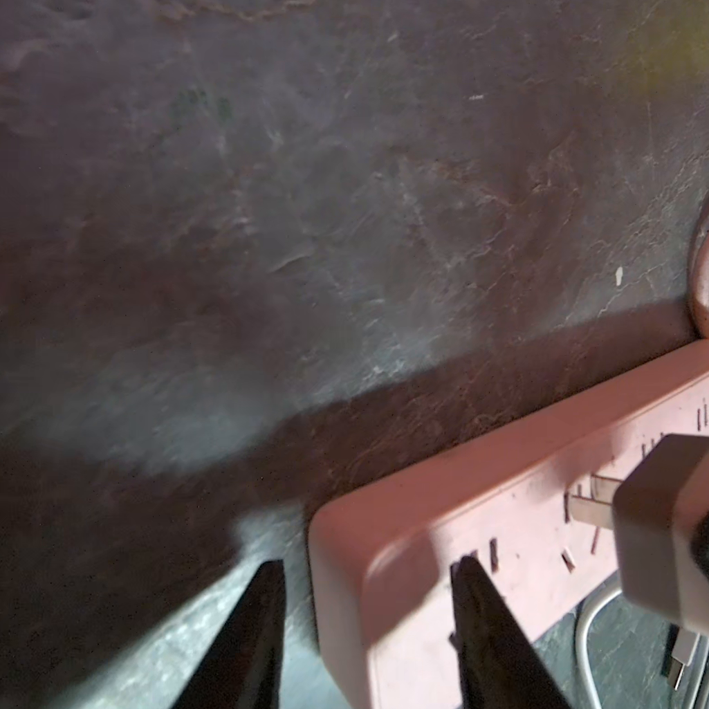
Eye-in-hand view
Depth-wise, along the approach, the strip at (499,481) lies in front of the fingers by 2 centimeters.
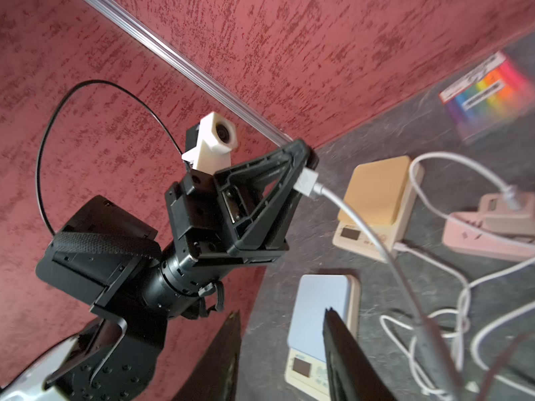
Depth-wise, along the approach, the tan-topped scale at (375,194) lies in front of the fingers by 31 centimeters.
